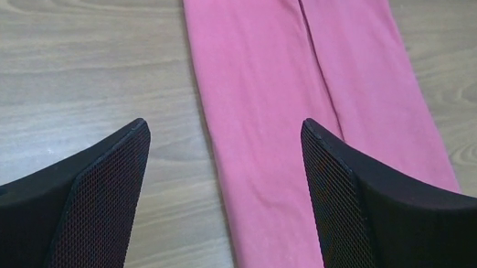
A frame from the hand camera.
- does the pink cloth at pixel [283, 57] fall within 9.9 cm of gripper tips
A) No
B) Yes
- A
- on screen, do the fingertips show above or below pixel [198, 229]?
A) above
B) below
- A
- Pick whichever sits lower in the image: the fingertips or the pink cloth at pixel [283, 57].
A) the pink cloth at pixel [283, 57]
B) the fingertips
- B
